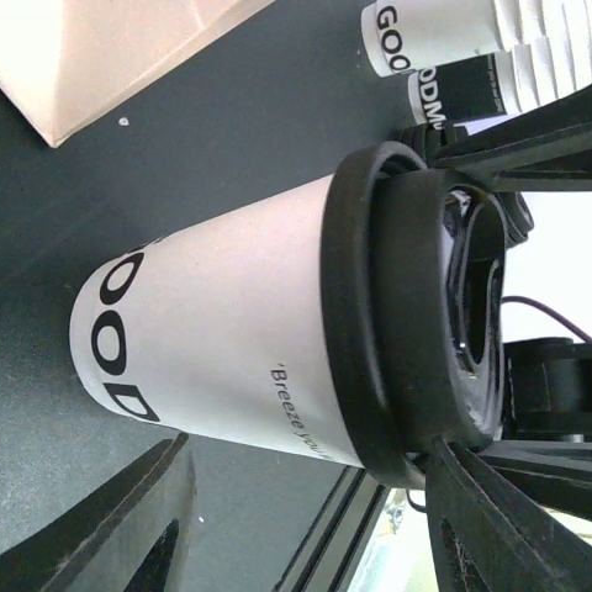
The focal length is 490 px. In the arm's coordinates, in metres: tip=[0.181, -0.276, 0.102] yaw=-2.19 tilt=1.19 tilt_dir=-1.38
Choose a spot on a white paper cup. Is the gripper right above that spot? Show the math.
White paper cup: pixel (410, 36)
Going straight down, the gripper lands at: (32, 455)
Gap right in the image ≈ 0.233 m
Gap up in the image ≈ 0.331 m
Image right, in the arm's axes = (cos(yaw), sin(yaw)) = (cos(-2.19), sin(-2.19)) = (-0.580, -0.814)
Image up, in the arm's axes = (-sin(yaw), cos(yaw)) = (0.814, -0.580)
Move = gap right × image right + gap up × image up = 0.233 × (-0.580, -0.814) + 0.331 × (0.814, -0.580) = (0.134, -0.382) m
New position = tip + move = (0.181, -0.276) + (0.134, -0.382) = (0.315, -0.658) m
Length of the move = √(0.134² + (-0.382)²) = 0.405 m
Lined up (within 0.02 m)? 0.405 ≥ 0.02, so no
